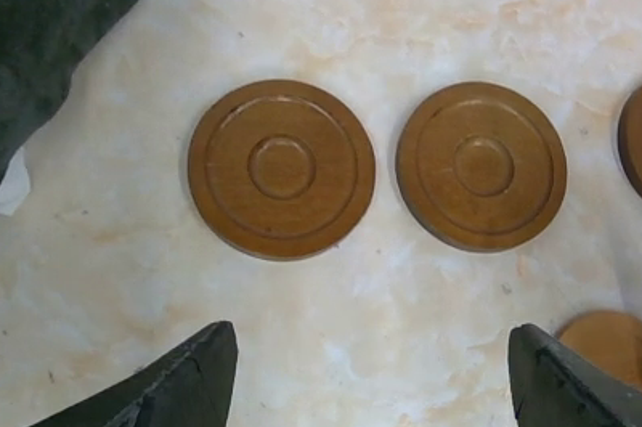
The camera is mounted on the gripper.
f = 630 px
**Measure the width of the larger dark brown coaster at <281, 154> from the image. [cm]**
10.7

